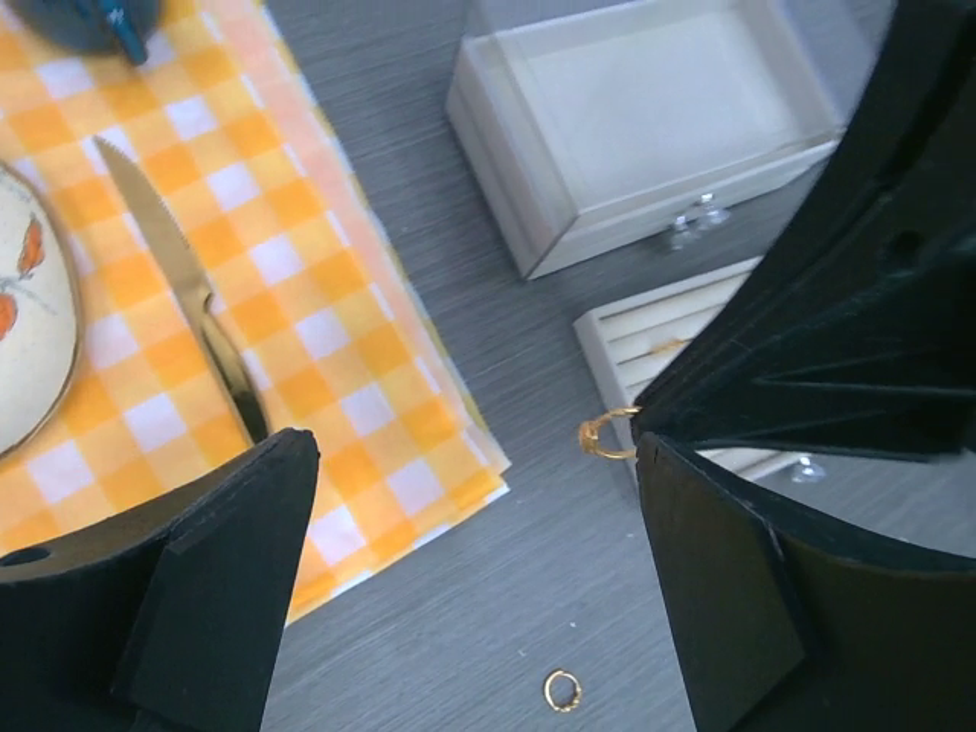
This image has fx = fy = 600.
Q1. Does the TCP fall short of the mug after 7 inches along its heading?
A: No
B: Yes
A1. B: Yes

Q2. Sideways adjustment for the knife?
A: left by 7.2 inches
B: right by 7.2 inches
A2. A: left by 7.2 inches

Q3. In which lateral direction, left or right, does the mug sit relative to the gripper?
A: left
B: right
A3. A: left

